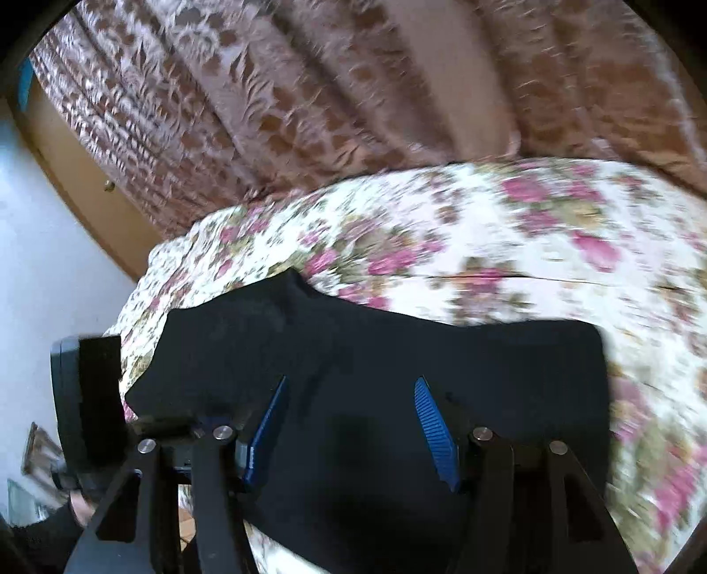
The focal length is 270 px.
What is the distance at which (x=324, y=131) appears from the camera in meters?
0.429

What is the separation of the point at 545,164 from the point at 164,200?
97.6cm

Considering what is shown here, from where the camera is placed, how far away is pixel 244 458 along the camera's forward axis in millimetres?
64

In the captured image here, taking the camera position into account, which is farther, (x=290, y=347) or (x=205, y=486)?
(x=290, y=347)

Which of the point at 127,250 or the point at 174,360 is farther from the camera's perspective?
the point at 127,250

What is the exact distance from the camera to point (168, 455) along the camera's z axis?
2.40 inches

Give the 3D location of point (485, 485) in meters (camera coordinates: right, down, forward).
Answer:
(0.033, 0.044, 0.051)

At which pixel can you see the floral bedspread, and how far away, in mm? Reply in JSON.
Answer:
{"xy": [486, 247], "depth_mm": 266}

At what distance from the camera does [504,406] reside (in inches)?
5.63

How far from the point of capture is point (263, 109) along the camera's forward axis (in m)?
0.389

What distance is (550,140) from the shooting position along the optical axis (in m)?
0.309

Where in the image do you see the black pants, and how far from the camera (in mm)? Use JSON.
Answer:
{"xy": [376, 353], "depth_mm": 204}

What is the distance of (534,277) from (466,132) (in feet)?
0.937

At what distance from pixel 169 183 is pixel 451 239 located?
75.6 cm

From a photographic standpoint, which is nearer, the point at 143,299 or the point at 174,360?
the point at 174,360

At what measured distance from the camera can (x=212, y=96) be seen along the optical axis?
366 mm

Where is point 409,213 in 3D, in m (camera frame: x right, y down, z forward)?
(0.080, -0.130, 0.352)

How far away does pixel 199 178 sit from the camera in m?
0.579

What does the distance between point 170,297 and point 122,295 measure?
1353 mm
